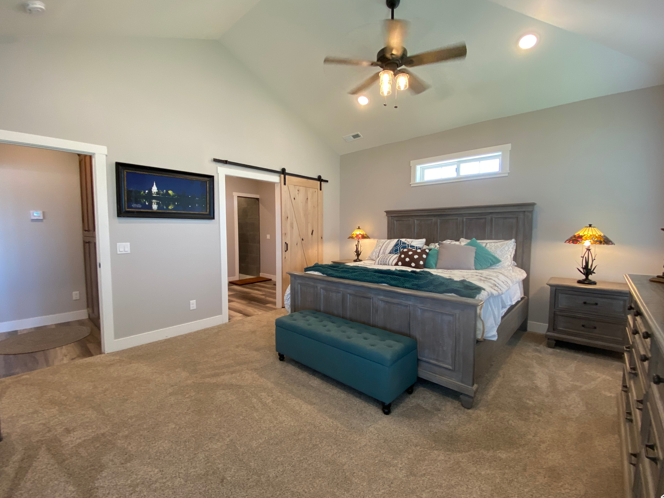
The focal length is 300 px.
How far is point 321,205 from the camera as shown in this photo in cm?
539

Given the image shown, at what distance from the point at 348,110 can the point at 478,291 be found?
132 inches

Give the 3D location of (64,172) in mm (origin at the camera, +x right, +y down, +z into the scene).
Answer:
(-3654, -1047, 4037)

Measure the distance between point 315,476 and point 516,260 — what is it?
340cm

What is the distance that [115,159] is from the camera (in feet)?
10.1

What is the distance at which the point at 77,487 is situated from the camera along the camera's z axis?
4.91ft

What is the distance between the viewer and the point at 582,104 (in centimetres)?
331

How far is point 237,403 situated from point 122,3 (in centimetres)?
343

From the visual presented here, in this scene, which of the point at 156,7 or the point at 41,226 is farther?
the point at 41,226

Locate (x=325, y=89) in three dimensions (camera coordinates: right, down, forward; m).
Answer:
(-0.08, -2.20, 4.09)

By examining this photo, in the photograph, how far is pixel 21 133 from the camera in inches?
100.0

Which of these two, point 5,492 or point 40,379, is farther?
point 40,379

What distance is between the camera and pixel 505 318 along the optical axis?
2769mm

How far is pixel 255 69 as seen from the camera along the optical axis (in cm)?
411

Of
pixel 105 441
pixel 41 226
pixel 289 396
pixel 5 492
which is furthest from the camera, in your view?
pixel 41 226

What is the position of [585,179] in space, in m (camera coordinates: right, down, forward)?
(2.83, -0.78, 3.33)

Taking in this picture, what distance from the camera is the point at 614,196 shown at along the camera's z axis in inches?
125

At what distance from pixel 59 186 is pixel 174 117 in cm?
202

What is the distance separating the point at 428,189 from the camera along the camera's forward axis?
14.8ft

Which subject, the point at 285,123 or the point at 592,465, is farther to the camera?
the point at 285,123

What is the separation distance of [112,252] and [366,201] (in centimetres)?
378

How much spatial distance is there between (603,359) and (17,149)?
6991 mm

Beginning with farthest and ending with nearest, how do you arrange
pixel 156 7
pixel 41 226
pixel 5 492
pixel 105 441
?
pixel 41 226
pixel 156 7
pixel 105 441
pixel 5 492
